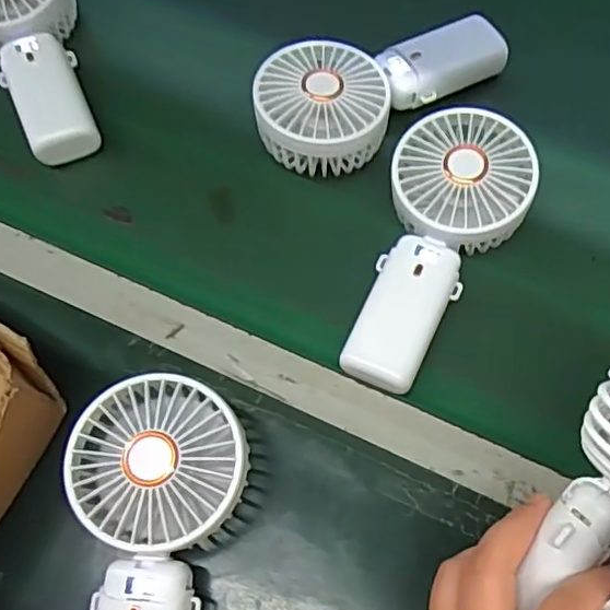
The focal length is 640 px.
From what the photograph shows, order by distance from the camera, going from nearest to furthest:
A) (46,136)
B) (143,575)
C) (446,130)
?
(143,575)
(446,130)
(46,136)

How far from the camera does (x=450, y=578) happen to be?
0.263m

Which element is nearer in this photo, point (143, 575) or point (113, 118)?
point (143, 575)

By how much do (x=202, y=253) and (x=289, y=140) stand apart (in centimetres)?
9.1

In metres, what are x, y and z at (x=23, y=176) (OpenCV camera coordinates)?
(-0.194, -0.086, 0.483)

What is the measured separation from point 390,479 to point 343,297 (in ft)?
0.404

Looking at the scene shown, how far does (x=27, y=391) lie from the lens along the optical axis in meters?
0.341

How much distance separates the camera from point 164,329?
1.322 ft

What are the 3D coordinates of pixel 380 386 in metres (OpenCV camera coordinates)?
(0.045, 0.048, 0.373)

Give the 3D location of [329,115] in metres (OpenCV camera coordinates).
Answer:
(0.017, -0.118, 0.430)

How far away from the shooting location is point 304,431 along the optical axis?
1.191 ft

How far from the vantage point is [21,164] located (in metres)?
0.491

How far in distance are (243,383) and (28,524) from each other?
0.138 meters

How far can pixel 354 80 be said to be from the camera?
0.443 m

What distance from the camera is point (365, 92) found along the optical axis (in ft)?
1.441

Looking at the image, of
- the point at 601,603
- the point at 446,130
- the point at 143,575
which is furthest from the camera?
the point at 446,130

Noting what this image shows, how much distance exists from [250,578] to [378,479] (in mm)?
87

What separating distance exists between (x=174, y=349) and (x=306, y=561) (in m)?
0.149

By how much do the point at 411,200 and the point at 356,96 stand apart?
86 millimetres

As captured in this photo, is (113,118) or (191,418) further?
(113,118)

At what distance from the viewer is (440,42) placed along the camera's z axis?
0.469m

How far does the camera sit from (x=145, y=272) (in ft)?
1.407
